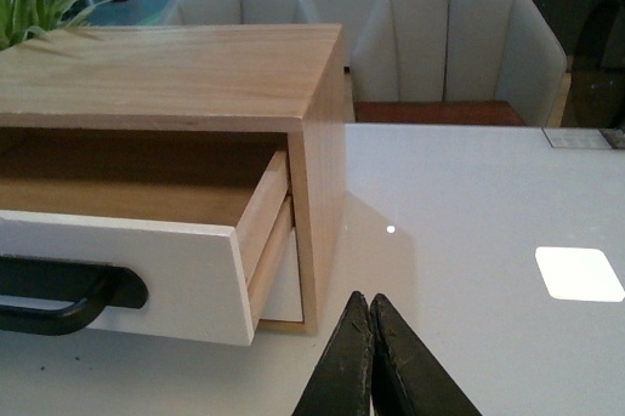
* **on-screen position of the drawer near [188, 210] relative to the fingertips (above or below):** above
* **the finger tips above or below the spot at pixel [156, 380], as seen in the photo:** above
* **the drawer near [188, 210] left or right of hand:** left
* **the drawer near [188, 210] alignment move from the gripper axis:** 11.9 cm left / 12.7 cm down
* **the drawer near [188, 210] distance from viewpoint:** 38.0 cm
